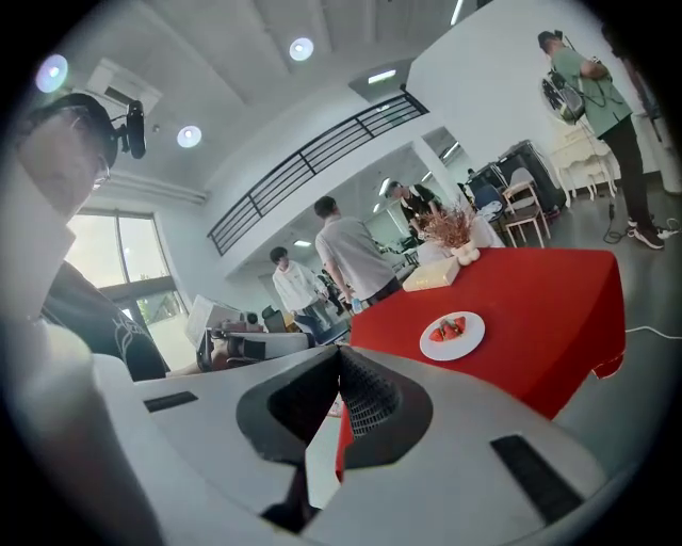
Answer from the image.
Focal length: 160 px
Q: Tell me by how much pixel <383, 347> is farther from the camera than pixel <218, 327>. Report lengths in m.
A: 0.29m
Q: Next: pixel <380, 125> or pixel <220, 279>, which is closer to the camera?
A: Pixel <380, 125>
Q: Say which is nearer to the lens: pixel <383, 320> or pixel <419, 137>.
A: Pixel <383, 320>
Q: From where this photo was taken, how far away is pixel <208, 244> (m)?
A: 3.36m
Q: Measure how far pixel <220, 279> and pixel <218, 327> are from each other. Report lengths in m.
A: 4.20m
